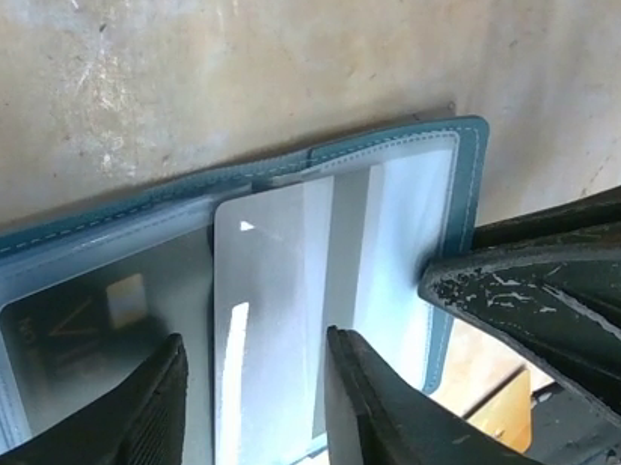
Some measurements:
### Estimate the distance from the camera to the dark card at (82, 339).
138 millimeters.

### Tell me which of the white-grey card at (270, 307) and point (115, 74) sits nearer to the lens.
Point (115, 74).

### distance the white-grey card at (270, 307) and the dark card at (82, 339)
50 millimeters.

### which is deeper point (582, 288) or point (217, 62)
Point (582, 288).

### distance from point (377, 321) to point (582, 288)?
58 millimeters.

### Identify the one closer to the camera: point (383, 297) or point (107, 358).
Point (107, 358).

### What's the depth of point (377, 321) in this frame?
199 millimeters.

